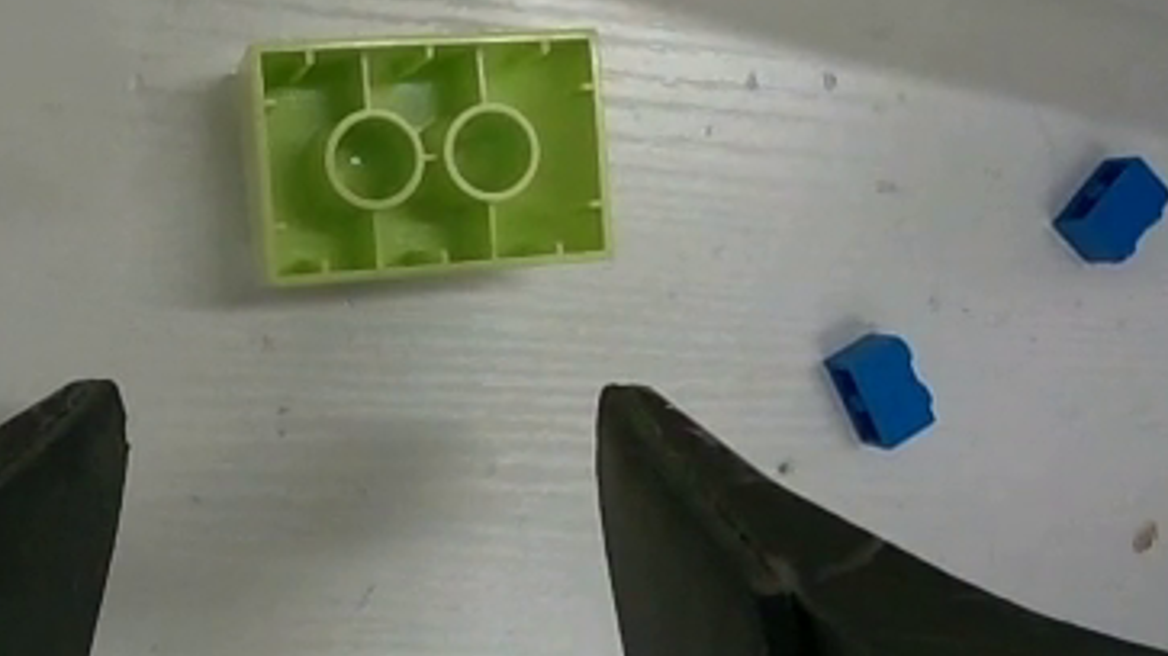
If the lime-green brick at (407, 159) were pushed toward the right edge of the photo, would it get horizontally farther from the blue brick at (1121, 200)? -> no
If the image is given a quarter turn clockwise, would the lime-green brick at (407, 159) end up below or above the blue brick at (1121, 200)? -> above
